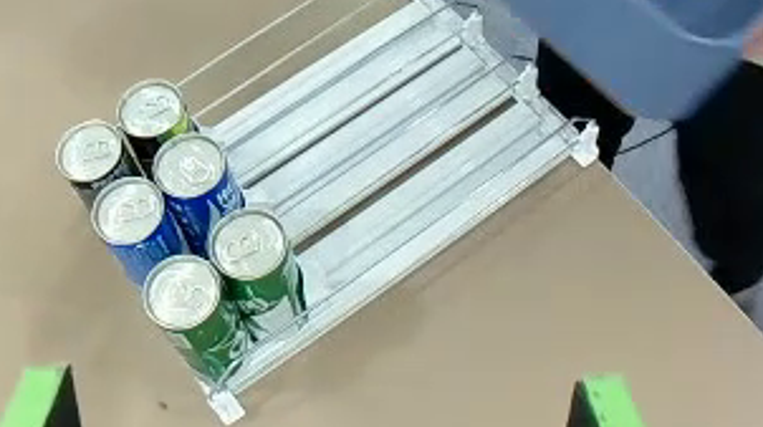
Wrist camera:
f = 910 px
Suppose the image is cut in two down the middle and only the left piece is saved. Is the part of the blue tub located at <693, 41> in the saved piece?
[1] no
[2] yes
1
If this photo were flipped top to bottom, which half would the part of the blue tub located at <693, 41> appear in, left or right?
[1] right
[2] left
1
